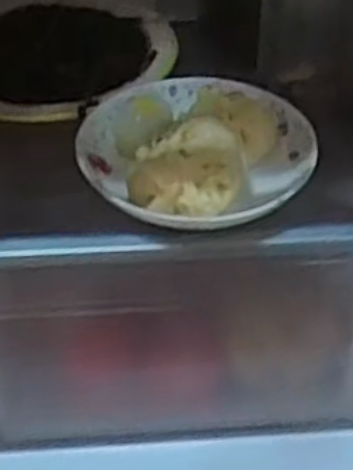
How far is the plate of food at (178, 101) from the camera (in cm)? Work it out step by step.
Endpoints: (75, 153), (317, 153)
Real size ≈ 17.8 cm
Size in the image = 317 - 75 = 242 px
Focal length ≈ 820 px
Distance = focal length × real size / size in the image = 820 × 17.8 / 242 = 60.3 cm
